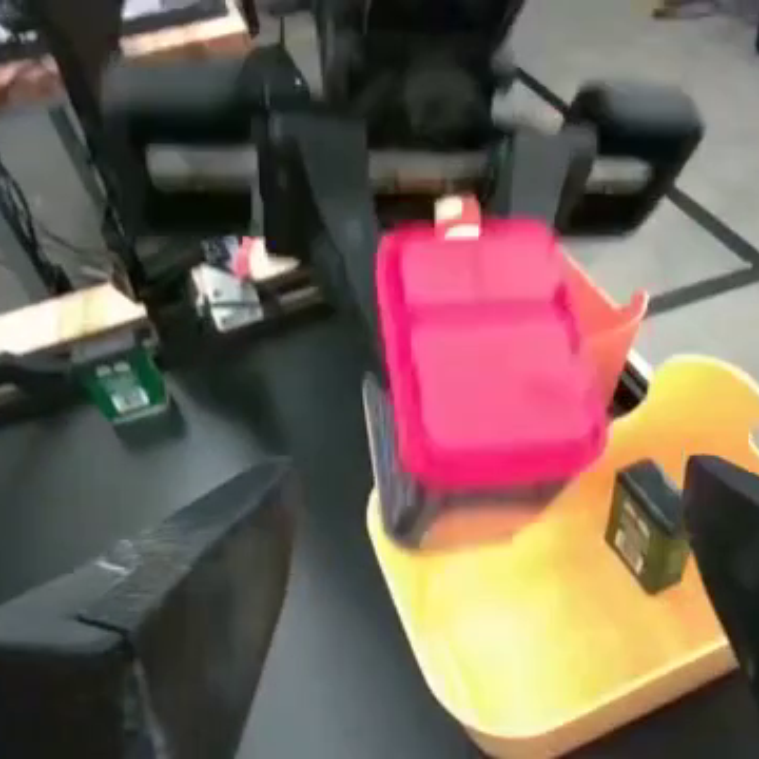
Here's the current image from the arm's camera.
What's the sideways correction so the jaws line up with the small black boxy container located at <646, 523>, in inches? 4.9 inches right
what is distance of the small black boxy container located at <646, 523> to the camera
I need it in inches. 17.8 inches
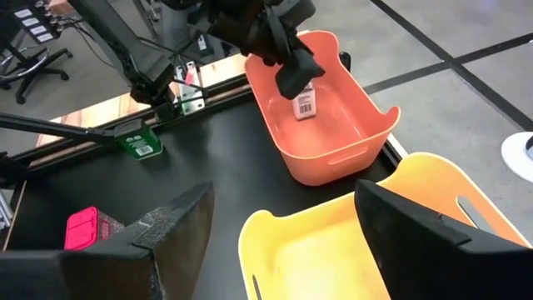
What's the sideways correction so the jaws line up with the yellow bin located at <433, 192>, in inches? 8.4 inches right
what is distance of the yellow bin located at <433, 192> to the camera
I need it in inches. 14.0 inches
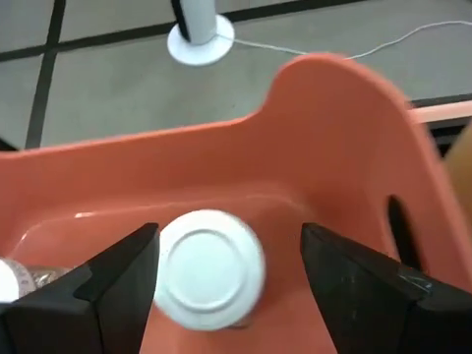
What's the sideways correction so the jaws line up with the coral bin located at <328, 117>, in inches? 2.0 inches right
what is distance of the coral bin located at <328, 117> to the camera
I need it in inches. 6.0 inches
